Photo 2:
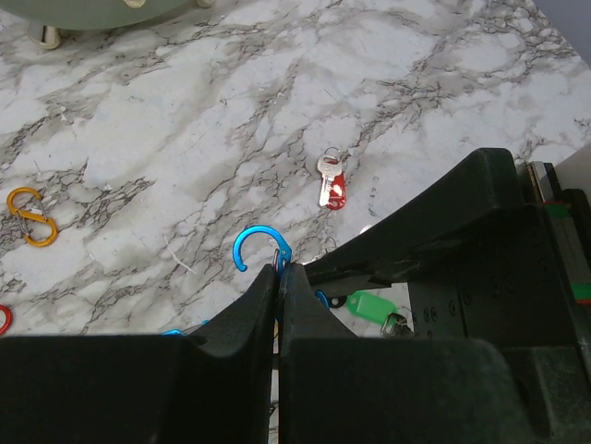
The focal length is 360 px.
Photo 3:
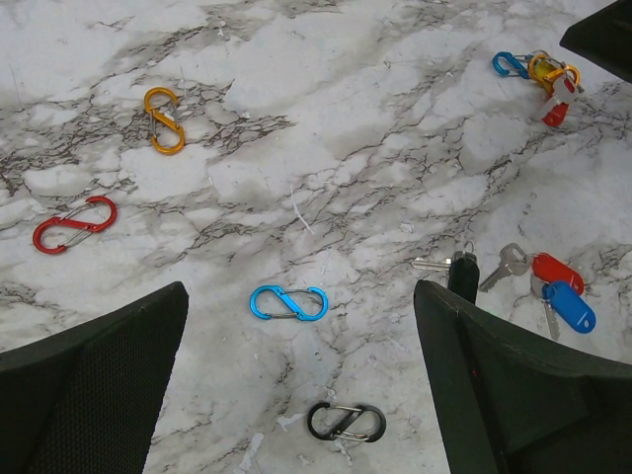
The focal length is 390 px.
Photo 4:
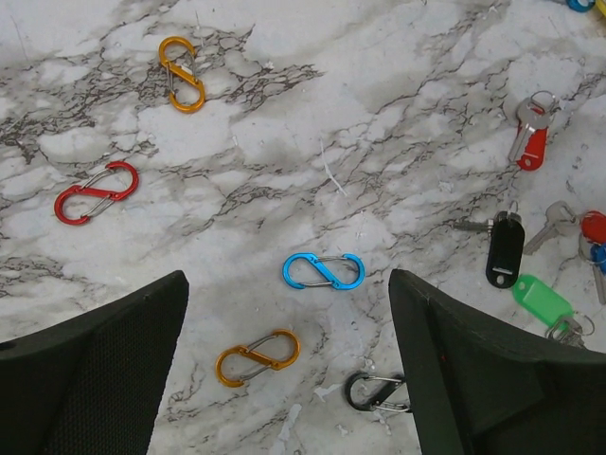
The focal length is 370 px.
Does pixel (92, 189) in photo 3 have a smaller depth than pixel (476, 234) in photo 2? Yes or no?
no
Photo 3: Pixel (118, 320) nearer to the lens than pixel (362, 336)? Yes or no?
yes
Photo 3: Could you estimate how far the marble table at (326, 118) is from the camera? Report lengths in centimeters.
30.3 centimeters
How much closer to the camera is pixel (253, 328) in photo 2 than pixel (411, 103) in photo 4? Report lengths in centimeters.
18.3 centimeters
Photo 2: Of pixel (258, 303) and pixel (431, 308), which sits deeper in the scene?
pixel (431, 308)
